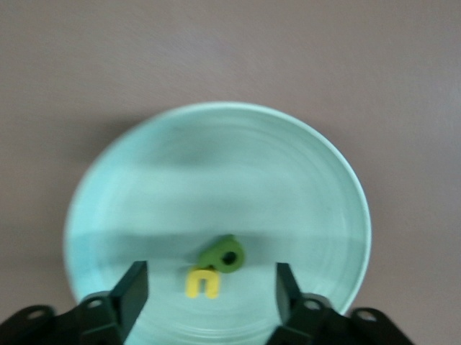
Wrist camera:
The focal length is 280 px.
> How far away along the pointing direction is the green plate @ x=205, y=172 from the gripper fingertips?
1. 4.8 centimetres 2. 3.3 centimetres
2
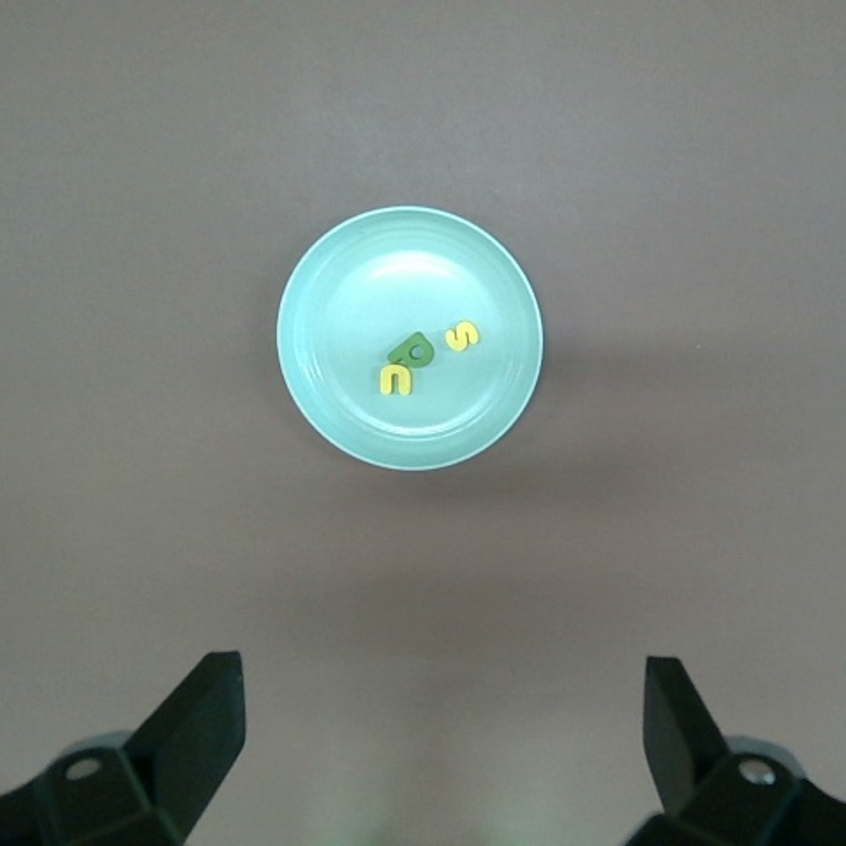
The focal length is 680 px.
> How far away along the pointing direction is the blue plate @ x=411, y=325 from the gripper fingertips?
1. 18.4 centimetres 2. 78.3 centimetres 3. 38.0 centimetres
3
